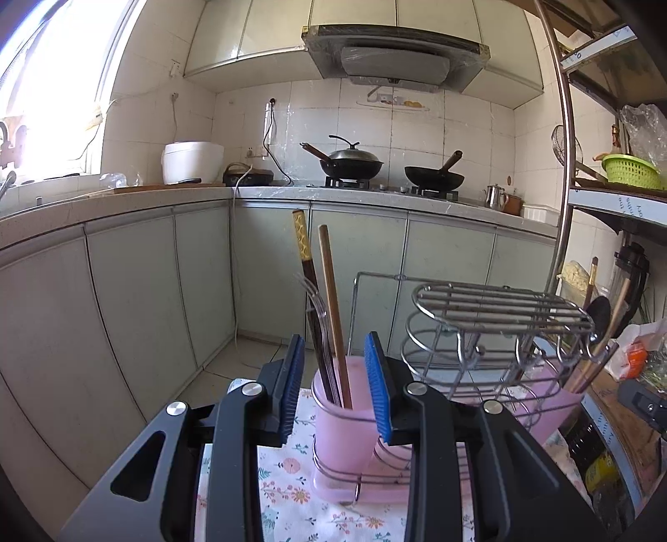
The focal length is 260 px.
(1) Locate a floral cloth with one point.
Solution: [288, 484]
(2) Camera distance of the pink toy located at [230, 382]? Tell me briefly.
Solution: I can't find the pink toy in this picture.
